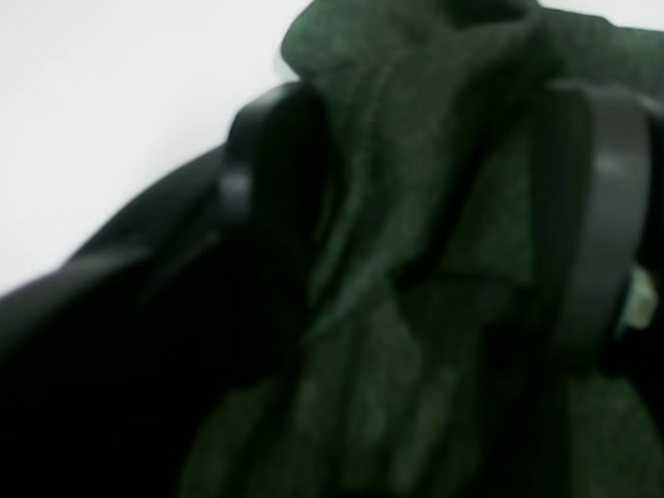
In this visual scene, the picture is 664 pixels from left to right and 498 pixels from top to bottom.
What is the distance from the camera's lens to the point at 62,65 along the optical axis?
122mm

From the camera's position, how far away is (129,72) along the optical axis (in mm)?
121

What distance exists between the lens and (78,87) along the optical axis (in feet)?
0.397

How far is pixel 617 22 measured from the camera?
0.122m

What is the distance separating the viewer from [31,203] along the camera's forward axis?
4.70 inches

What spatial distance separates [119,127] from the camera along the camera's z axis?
0.121 meters

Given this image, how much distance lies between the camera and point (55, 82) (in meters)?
0.121
